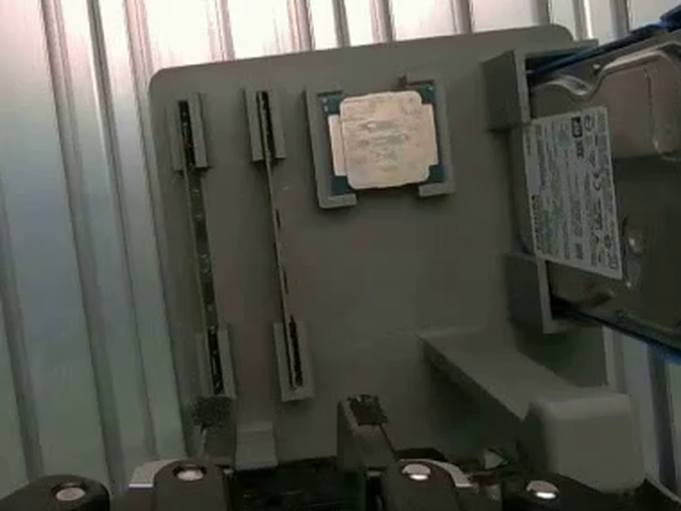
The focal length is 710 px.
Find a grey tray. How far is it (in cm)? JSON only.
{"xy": [402, 303], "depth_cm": 34.3}
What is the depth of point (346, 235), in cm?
34.1
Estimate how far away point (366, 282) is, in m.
0.342
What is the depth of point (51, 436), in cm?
35.0
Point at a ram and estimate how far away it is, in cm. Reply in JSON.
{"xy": [201, 250], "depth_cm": 32.9}
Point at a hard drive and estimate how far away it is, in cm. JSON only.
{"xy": [635, 214], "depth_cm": 23.6}
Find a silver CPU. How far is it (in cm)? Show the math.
Pixel: (387, 140)
Endpoints: (330, 143), (437, 132)
Apparent size = √((437 - 330)² + (143 - 132)²) = 108 px
Physical size ≈ 5.0 cm
Depth = focal length × physical size / apparent size = 710 × 5.0 / 108 = 32.9 cm
